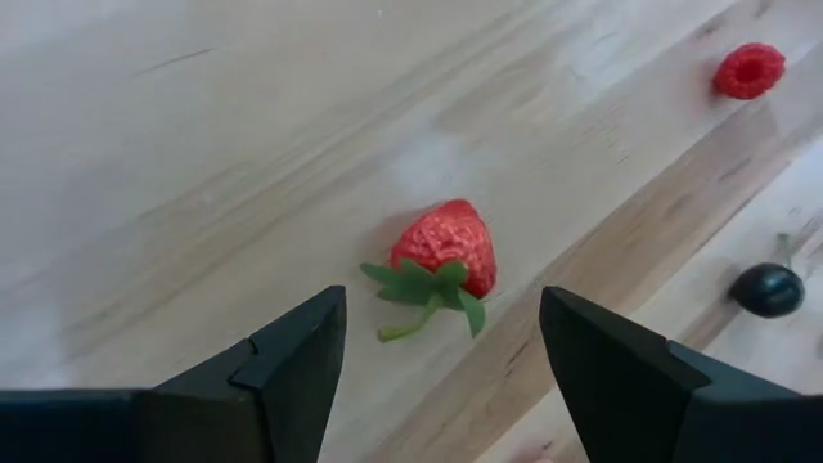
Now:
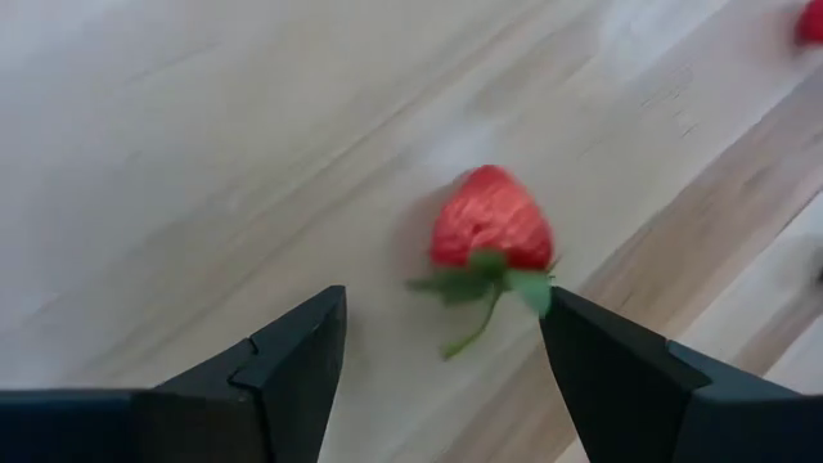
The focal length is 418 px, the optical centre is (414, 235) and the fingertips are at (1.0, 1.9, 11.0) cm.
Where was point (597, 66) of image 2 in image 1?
[546, 99]
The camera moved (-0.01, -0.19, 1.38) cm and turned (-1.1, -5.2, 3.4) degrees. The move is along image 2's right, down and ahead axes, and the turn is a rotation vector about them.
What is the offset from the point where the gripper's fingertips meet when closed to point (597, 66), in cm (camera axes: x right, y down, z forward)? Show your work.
Match in image 1: (546, 99)
Lens distortion: small
With the camera's turn undone = (546, 99) rotated by (1.1, 5.2, -3.4) degrees = (581, 76)
Shift in x = 581 - 597 = -16 px
Pixels from centre = 581 - 414 = 167 px
Depth = (focal length · move right - pixels from centre · move ahead) / shift = (418 · (-0.01) - 167 · 1.38) / (-16) = (-4.18 - 230.46) / (-16) = -234.64 / (-16) = 14.7 cm
Right of the camera = (x - centre x) · depth / focal length = (597 - 414) · 14.7 / 418 = 6.4 cm
Down from the camera = (y - centre y) · depth / focal length = (66 - 235) · 14.7 / 418 = -5.9 cm
Offset = (right, down, depth) - fingertips = (6.4, -5.9, 14.7) - (1.0, 1.9, 11.0) = (5.4, -7.8, 3.7) cm
Would the fingertips close on that exact spot? no
